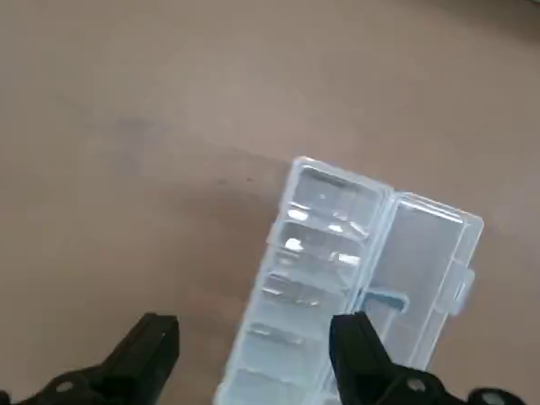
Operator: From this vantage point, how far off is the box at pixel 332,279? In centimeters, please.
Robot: 43.7 cm.
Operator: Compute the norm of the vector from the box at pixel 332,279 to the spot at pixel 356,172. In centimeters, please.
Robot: 13.9 cm.
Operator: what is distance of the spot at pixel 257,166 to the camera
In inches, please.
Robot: 17.7 in.
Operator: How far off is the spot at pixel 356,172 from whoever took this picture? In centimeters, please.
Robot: 45.0 cm.
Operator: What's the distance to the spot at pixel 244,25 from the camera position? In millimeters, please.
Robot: 429 mm.
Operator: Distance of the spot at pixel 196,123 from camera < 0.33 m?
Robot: No.
